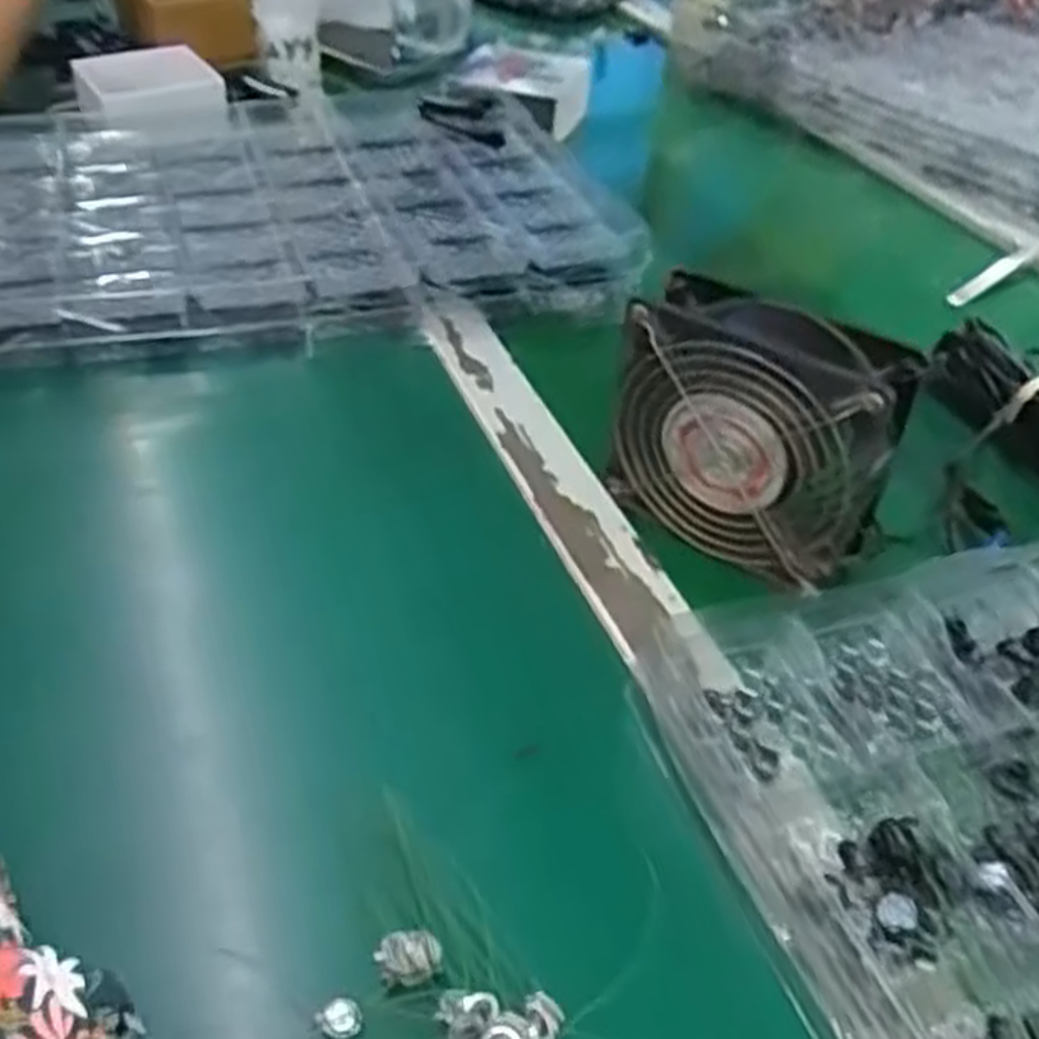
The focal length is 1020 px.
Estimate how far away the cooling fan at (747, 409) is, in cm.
46.0
